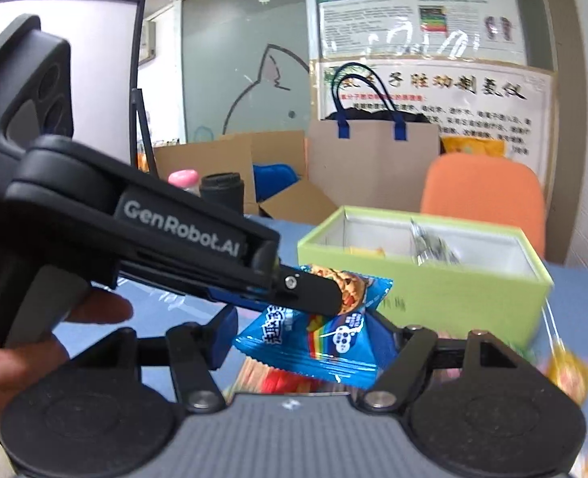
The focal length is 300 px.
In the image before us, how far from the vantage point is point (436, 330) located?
0.283 meters

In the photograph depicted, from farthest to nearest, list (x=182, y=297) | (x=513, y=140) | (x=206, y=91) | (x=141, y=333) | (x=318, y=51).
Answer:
1. (x=206, y=91)
2. (x=318, y=51)
3. (x=513, y=140)
4. (x=182, y=297)
5. (x=141, y=333)

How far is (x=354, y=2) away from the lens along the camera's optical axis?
88.8 cm

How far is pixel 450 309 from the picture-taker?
0.269 metres

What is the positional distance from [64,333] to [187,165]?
0.542m

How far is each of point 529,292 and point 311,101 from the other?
111.1cm

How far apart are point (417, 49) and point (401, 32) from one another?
91 millimetres

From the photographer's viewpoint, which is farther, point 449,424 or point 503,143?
point 503,143

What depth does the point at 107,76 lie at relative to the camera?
61.7 cm

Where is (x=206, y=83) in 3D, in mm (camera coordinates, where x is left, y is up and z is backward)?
(465, 824, -1405)

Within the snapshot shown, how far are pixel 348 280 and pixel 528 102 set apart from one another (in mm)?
1088

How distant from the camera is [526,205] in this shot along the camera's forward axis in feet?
1.968

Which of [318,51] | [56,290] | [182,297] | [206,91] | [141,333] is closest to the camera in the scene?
[56,290]

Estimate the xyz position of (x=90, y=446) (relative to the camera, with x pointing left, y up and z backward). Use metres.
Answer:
(0.036, -0.036, -0.034)

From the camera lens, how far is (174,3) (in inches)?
50.90

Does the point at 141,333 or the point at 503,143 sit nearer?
the point at 141,333

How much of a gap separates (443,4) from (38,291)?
4.097 ft

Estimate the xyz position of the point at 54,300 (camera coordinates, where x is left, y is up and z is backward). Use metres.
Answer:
(0.087, -0.022, -0.082)

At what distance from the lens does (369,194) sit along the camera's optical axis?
35.64 inches

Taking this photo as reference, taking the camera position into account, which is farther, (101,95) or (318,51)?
(318,51)

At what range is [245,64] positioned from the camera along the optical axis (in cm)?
126.4

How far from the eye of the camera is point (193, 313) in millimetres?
359

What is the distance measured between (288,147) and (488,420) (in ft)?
3.203
